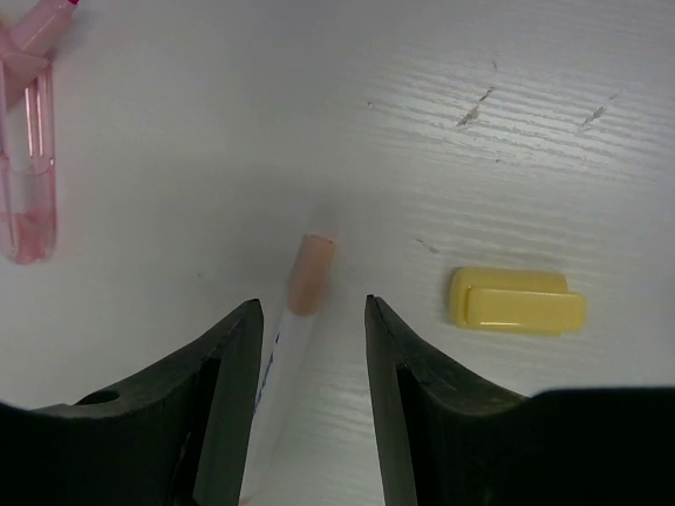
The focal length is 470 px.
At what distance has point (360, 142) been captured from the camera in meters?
0.175

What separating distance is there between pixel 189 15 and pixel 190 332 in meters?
0.125

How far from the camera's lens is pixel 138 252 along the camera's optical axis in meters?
0.190

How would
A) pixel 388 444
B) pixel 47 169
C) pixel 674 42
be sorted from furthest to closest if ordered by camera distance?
1. pixel 47 169
2. pixel 674 42
3. pixel 388 444

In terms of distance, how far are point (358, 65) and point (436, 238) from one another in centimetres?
7.1

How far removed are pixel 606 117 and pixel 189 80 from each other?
155 millimetres

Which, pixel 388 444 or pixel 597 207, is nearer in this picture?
pixel 388 444

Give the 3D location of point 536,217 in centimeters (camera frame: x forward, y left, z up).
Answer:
(17.4, -7.4, 1.3)

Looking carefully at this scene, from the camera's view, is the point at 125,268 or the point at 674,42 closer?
the point at 674,42

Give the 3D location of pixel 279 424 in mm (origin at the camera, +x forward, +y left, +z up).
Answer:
(197, 25, -73)

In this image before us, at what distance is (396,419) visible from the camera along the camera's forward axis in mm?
79

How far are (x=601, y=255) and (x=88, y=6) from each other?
0.218 m

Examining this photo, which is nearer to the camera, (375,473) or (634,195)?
(634,195)

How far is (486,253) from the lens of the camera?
17.8 cm

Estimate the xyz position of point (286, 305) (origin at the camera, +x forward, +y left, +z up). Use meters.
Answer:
(0.188, 0.021, -0.021)

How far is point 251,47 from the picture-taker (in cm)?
17.2

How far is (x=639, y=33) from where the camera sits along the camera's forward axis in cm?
16.0

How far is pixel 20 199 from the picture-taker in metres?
0.190

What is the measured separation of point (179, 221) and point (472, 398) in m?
0.147

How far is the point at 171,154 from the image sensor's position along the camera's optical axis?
18.2 cm

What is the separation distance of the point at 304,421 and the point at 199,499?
0.122 meters

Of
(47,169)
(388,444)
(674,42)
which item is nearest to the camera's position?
(388,444)

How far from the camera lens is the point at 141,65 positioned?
0.580 feet
